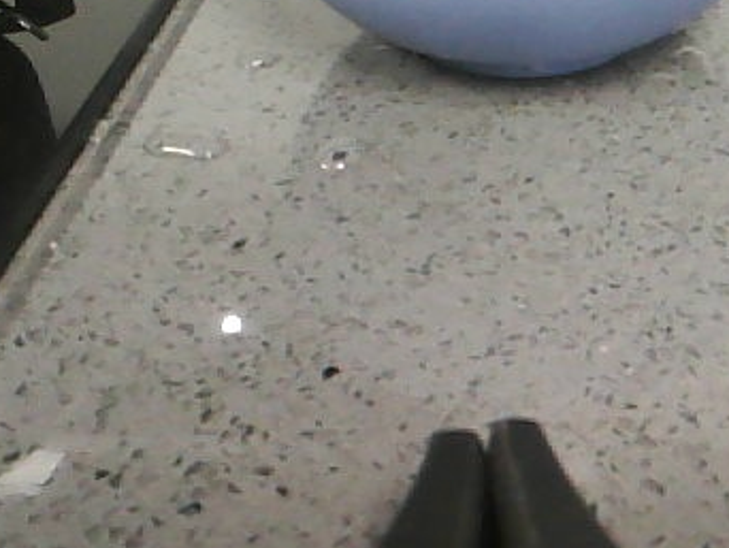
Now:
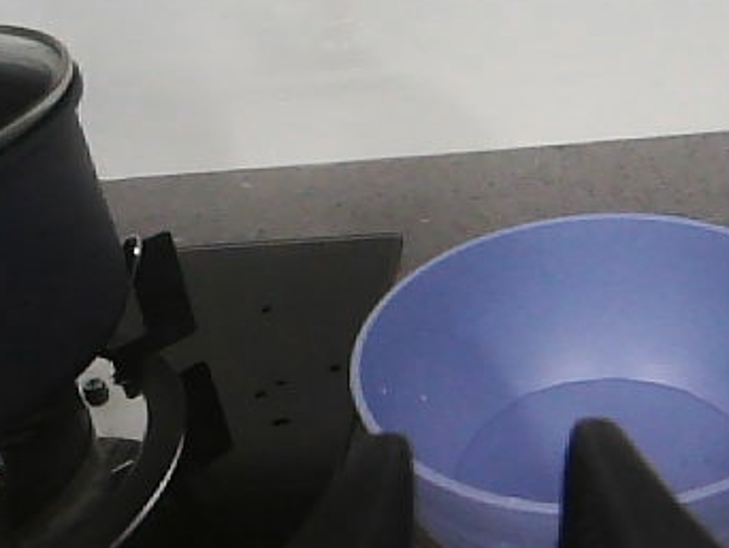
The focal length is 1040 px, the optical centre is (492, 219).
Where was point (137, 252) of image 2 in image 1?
out of view
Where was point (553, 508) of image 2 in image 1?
out of view
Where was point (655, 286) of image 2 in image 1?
out of view
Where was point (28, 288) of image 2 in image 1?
out of view
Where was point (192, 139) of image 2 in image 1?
out of view
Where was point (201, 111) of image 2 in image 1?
out of view
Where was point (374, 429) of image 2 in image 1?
out of view
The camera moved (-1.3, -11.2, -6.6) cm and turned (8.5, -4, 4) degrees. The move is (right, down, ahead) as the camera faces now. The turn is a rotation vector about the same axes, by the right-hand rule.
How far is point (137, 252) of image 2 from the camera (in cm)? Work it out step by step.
In image 1: out of view, so can't triangulate
Depth ≈ 41.2 cm
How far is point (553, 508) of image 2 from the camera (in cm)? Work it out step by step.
In image 1: out of view, so can't triangulate
Depth ≈ 25.4 cm
